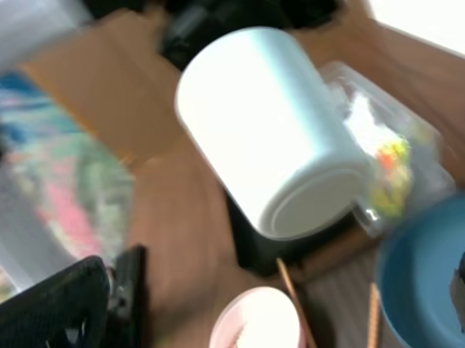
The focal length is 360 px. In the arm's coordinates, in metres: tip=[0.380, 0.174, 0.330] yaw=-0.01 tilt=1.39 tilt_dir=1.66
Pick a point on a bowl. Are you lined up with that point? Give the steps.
Bowl: at (257, 327)
Going straight down, the gripper lands: below the picture
Error right in the picture: about -0.195 m
Error up in the picture: about 0.184 m
Picture right, in the arm's axes = (cos(yaw), sin(yaw)) = (cos(-0.01), sin(-0.01)) = (1.000, -0.010)
Picture up, in the arm's axes = (-sin(yaw), cos(yaw)) = (0.010, 1.000)
Move = error right * picture right + error up * picture up = -0.195 * (1.000, -0.010) + 0.184 * (0.010, 1.000) = (-0.193, 0.186) m
Target = tip + move = (0.380, 0.174) + (-0.193, 0.186) = (0.187, 0.360) m
Length of the move = sqrt((-0.193)^2 + 0.186^2) = 0.268 m
Lined up (within 0.02 m)? 0.268 >= 0.02, so no
